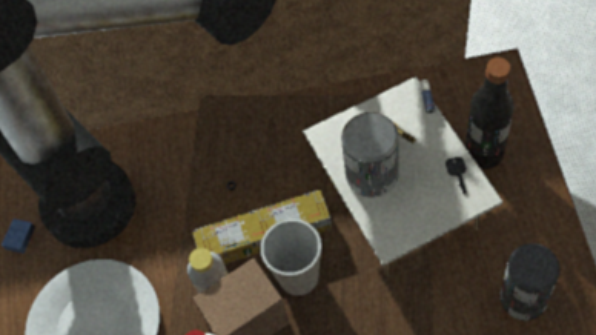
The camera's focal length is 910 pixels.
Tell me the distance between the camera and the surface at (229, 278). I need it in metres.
1.21m.
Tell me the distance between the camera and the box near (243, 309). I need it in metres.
1.19m.
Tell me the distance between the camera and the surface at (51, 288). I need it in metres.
1.33m.
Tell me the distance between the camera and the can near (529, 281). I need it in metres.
1.15m.
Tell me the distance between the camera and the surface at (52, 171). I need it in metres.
1.18m.
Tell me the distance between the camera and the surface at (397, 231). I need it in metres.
1.21m.
